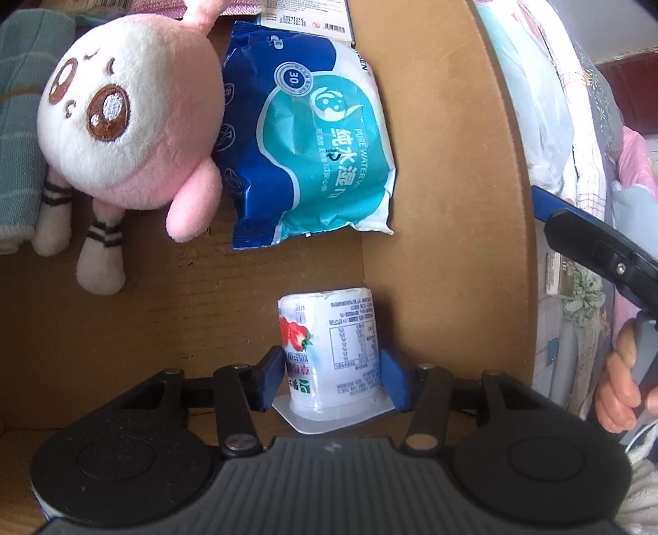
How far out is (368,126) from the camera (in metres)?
0.15

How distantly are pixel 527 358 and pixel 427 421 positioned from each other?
0.08 meters

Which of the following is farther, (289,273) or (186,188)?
(289,273)

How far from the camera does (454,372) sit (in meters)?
0.15

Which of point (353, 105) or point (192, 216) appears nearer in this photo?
point (192, 216)

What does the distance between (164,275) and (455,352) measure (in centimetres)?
16.1

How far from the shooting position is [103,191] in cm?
9.9

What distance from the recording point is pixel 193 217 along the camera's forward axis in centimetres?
12.0

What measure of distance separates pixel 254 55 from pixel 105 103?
9.0 centimetres

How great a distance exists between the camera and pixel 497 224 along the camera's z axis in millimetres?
120

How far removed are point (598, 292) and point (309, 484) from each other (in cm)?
48.8

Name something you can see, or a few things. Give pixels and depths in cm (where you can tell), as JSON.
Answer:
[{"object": "cardboard box", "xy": [452, 173], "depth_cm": 13.6}, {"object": "teal towel", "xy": [17, 136]}, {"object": "white strawberry yogurt cup", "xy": [330, 349], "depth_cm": 14.2}, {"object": "pink plush toy", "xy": [131, 106], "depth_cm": 8.1}]

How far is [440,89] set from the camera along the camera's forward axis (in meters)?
0.13

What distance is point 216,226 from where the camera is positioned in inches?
6.47

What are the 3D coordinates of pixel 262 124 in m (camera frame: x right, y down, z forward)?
(-0.035, -0.078, 0.135)

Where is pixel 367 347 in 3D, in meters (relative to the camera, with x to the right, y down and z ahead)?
(0.016, 0.031, 0.147)

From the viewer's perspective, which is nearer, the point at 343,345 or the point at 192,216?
the point at 192,216

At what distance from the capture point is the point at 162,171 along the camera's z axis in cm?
10.5
